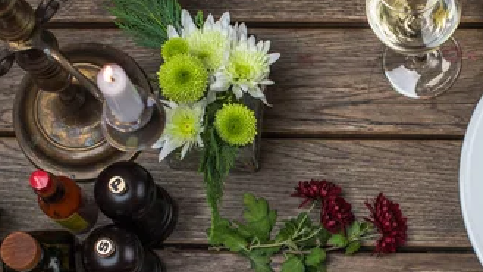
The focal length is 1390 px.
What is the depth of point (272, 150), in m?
1.195
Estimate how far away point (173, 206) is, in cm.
118.3
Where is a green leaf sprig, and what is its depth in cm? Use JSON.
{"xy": [284, 240], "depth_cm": 117.0}
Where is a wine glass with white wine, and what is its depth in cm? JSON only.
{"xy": [416, 21], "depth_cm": 113.6}
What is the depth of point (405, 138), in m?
1.191
